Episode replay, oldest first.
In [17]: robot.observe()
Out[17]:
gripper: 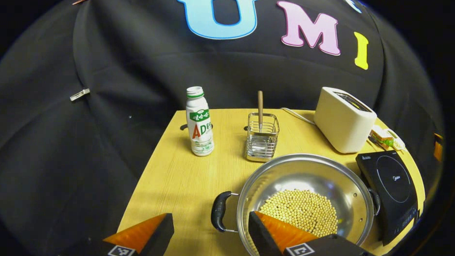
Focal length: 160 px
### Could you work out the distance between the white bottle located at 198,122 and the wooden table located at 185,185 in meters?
0.169

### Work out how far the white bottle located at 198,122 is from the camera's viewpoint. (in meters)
0.357

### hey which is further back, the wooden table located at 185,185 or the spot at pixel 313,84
spot at pixel 313,84

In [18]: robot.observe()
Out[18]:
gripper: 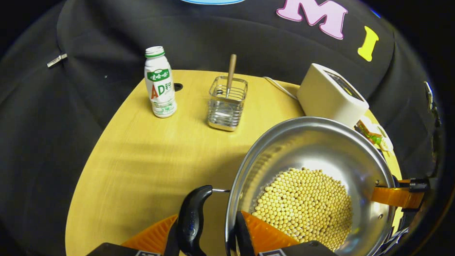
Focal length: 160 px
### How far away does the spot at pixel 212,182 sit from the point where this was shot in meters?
0.270

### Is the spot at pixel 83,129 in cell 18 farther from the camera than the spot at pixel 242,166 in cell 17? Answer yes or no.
Yes.

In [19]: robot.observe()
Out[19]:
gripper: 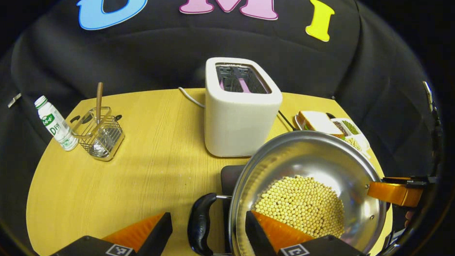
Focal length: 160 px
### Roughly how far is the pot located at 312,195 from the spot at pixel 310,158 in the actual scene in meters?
0.071

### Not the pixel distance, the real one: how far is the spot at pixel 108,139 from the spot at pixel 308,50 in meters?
0.757

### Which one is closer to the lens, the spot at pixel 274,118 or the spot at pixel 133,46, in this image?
spot at pixel 274,118

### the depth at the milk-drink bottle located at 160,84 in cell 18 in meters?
0.299

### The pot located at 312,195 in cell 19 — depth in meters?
0.208

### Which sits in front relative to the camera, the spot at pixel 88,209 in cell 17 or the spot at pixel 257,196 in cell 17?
spot at pixel 257,196 in cell 17

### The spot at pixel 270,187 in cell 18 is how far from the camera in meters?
0.187

